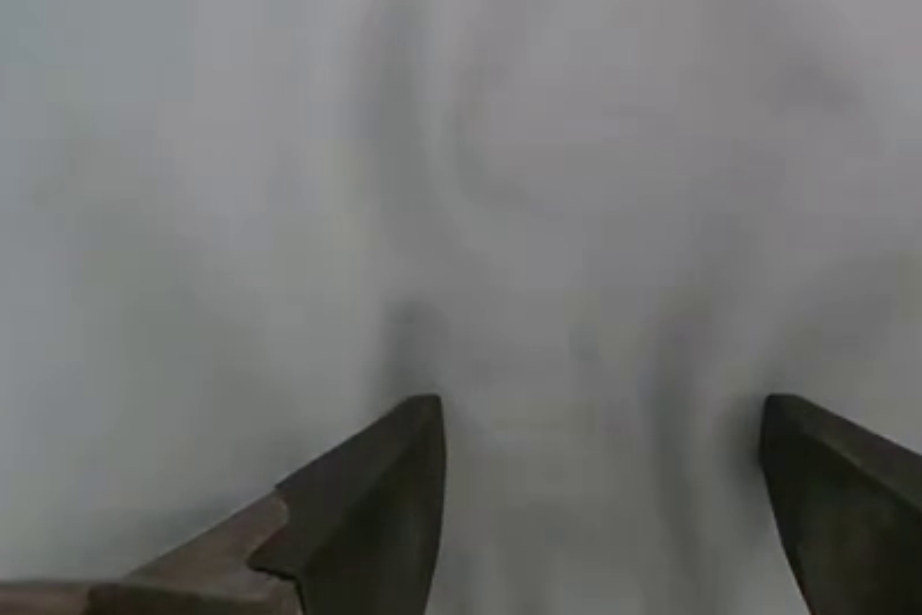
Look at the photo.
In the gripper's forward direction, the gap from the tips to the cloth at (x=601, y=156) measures 2.6 centimeters.
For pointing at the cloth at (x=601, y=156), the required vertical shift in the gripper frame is up.
